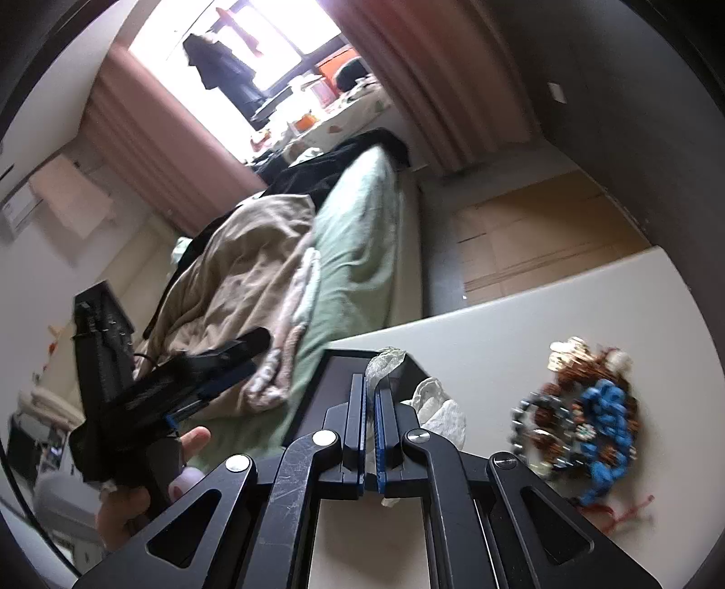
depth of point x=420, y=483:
7 cm
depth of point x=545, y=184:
93 cm
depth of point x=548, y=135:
102 cm
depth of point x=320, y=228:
71 cm
